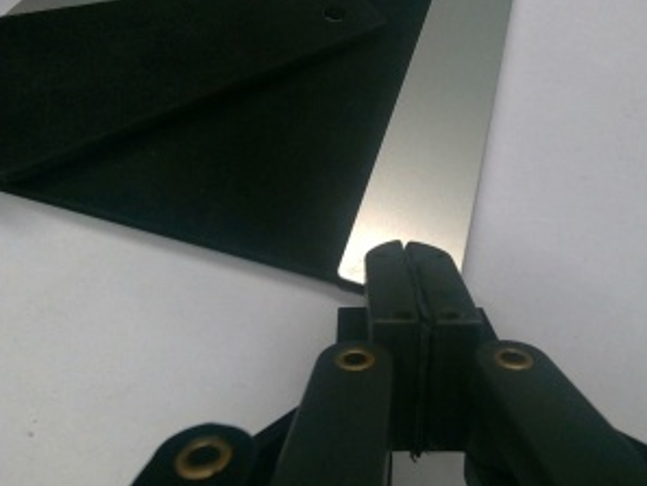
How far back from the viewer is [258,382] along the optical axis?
0.342ft

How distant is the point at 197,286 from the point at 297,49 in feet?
0.265

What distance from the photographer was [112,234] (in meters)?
0.124

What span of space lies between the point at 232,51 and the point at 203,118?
0.103 feet

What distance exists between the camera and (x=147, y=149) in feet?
0.385

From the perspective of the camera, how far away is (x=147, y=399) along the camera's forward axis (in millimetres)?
102

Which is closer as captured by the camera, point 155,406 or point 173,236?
point 155,406

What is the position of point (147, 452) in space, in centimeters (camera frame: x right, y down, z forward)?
(-3.5, 4.2, 9.7)

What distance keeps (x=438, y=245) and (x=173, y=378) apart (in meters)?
0.067

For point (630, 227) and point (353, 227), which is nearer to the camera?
point (353, 227)

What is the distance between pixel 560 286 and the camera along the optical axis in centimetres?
11.6

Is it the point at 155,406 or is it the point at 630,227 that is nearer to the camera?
the point at 155,406

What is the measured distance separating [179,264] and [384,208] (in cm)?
5.2

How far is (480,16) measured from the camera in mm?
173

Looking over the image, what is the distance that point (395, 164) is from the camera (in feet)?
0.397

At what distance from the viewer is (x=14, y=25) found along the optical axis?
14.9 cm

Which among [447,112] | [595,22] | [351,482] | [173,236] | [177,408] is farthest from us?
[595,22]

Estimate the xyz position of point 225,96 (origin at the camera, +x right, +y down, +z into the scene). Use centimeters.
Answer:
(-2.7, -4.1, 13.5)

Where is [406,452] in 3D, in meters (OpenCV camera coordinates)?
(0.014, 0.035, 0.078)

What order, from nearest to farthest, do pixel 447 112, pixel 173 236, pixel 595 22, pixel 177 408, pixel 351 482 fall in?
1. pixel 351 482
2. pixel 177 408
3. pixel 173 236
4. pixel 447 112
5. pixel 595 22

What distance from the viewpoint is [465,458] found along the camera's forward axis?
0.244 feet

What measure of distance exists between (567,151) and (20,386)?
15.4 cm
